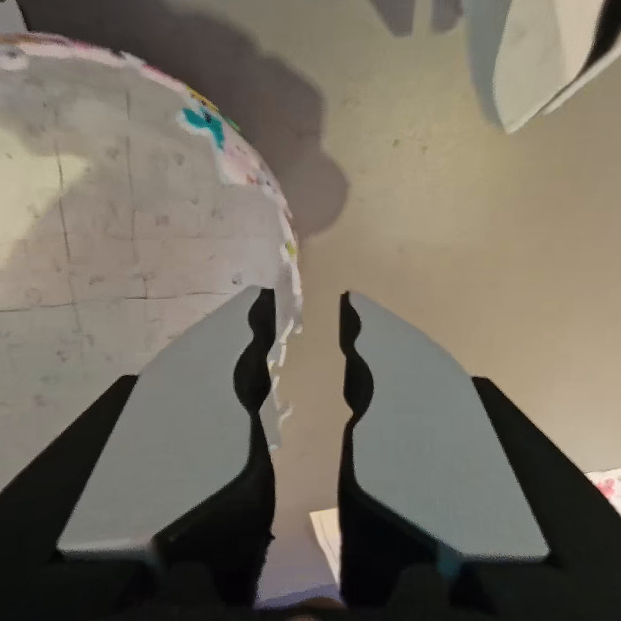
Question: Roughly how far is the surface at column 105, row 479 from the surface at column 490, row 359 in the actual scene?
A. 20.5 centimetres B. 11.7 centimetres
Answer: A

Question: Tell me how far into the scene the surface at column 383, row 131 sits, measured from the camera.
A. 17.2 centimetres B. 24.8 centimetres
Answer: A

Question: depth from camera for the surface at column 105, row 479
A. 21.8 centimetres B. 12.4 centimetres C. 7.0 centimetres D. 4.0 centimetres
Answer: C

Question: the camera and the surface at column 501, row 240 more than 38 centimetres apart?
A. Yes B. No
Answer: B

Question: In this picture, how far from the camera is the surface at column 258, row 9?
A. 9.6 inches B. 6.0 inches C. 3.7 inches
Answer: B

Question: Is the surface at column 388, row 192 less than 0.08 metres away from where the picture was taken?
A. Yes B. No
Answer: B

